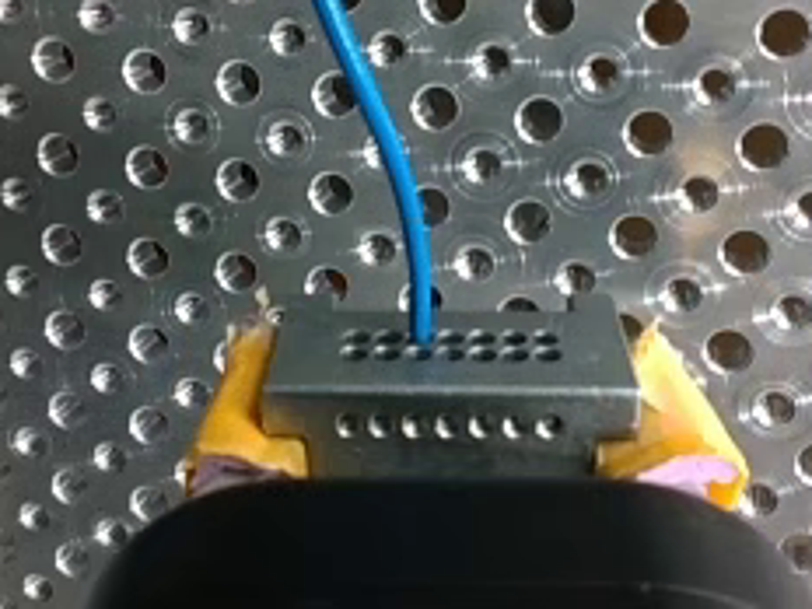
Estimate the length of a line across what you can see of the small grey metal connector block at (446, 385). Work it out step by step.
Real span ~ 4.1 cm
Edges: (267, 385), (638, 385)
Span in pixels = 638 - 267 = 371 px
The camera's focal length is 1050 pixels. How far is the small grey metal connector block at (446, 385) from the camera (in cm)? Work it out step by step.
Depth = focal length * real span / span in pixels = 1050 * 4.1 / 371 = 11.6 cm
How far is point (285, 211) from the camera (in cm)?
21.4
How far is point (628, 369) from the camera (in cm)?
11.8
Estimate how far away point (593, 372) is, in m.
0.117
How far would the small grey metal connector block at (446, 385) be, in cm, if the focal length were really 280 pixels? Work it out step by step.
Depth = focal length * real span / span in pixels = 280 * 4.1 / 371 = 3.1 cm
